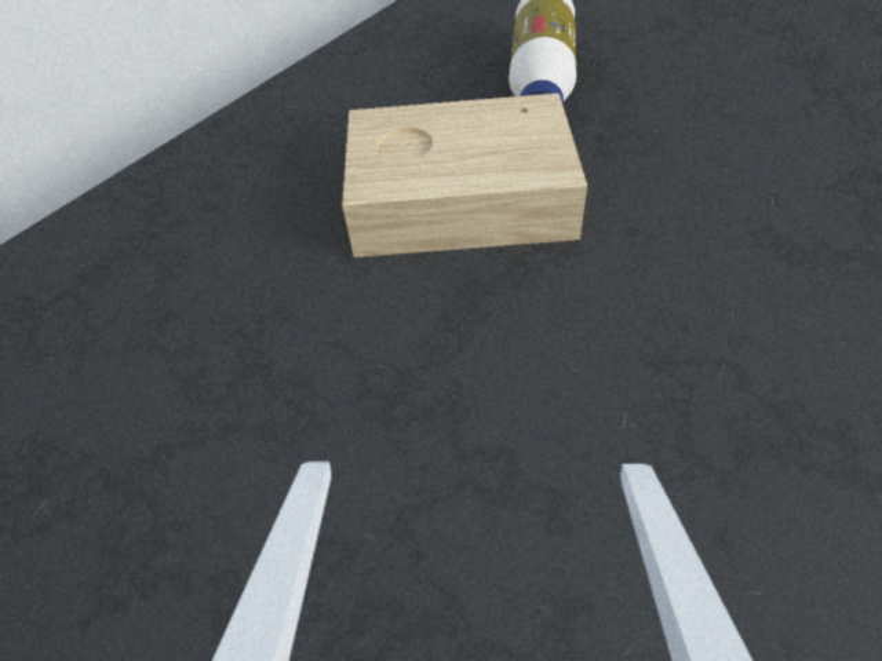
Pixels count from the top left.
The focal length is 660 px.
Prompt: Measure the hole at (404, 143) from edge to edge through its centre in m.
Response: 0.034 metres.

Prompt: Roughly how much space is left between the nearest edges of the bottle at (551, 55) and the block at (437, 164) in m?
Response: 0.006 metres.

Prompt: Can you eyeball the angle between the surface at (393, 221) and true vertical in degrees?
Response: 0°.

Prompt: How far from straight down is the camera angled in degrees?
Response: 40°.

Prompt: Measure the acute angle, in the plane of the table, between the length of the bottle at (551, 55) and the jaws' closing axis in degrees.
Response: 84°.

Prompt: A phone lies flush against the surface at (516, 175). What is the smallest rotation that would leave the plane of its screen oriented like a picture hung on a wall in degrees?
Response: 90°.

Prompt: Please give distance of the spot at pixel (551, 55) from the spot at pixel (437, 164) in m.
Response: 0.134 metres.

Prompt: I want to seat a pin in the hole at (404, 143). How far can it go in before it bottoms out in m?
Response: 0.004 metres.

